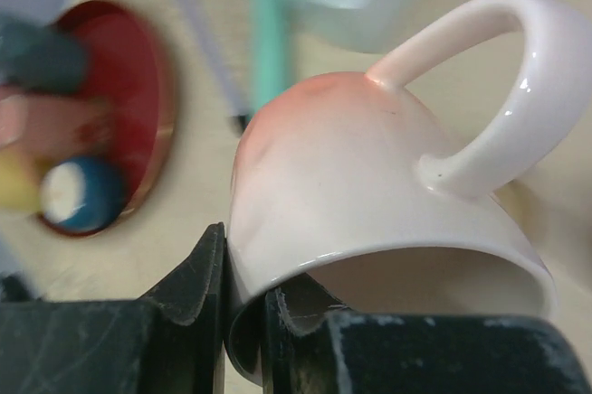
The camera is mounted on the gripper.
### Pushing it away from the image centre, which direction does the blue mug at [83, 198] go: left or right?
left

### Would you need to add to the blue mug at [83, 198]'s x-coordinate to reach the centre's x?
yes

